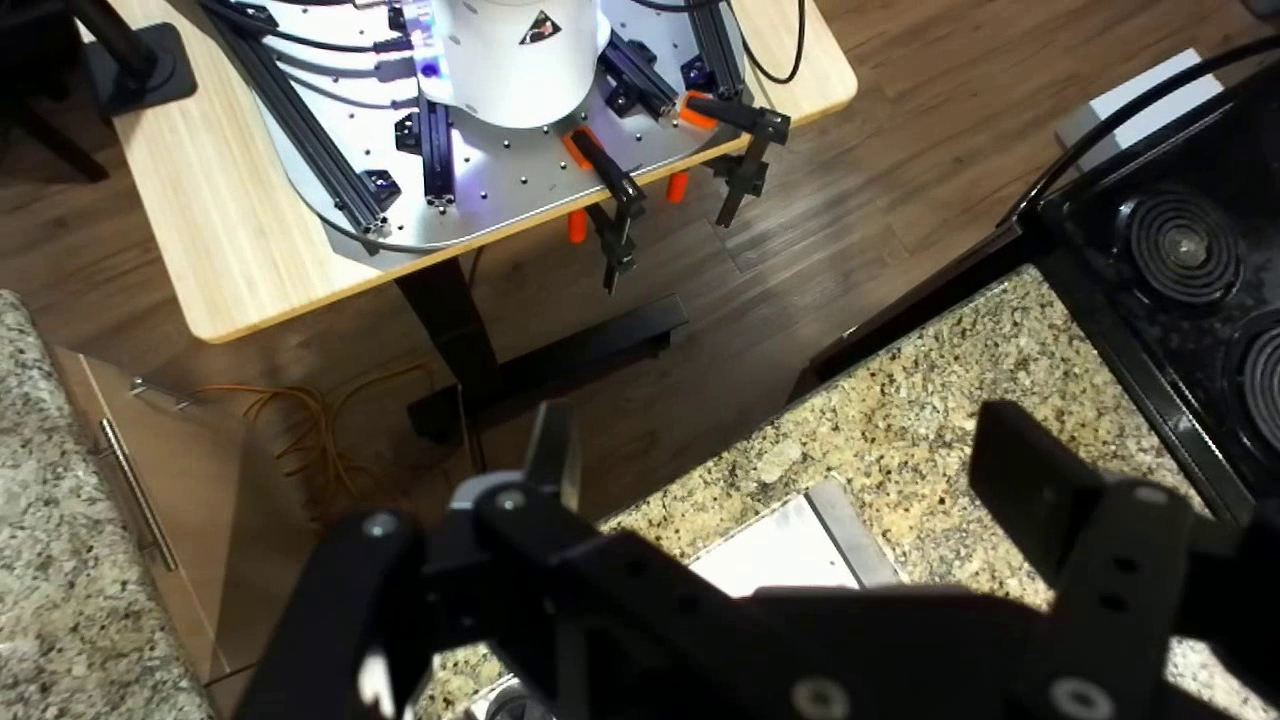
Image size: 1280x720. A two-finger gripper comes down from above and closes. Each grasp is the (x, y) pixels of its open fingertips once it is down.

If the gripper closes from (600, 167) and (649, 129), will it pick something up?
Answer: No

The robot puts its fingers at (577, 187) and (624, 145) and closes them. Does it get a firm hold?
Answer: Yes

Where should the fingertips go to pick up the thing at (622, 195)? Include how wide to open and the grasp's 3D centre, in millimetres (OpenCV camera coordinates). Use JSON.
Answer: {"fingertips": [[588, 184], [623, 162]], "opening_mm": 39, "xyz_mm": [-36, -175, 680]}

